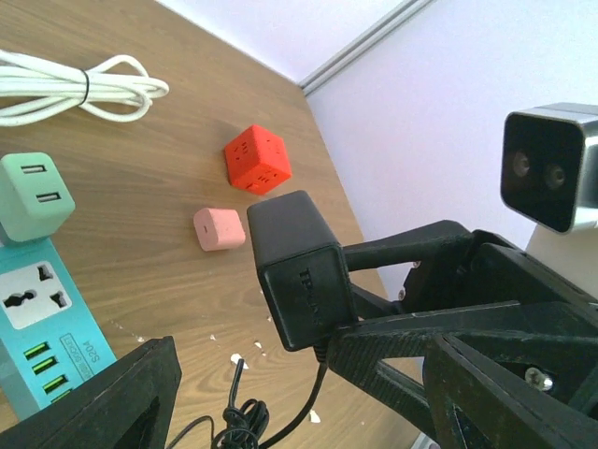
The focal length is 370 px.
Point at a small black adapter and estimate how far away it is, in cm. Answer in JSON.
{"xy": [297, 252], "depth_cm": 10.4}
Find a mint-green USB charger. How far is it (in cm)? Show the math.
Location: (35, 200)
Edges: (37, 152), (37, 238)
Size in the image = 238 − 152 = 86 px
Physical size ≈ 4.9 cm
Depth = focal length × physical size ÷ size in the image = 370 × 4.9 ÷ 86 = 21.1 cm
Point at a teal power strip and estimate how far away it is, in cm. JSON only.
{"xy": [54, 346], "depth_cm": 21.4}
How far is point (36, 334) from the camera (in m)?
0.210
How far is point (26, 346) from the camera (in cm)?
20.4
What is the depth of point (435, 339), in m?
0.093
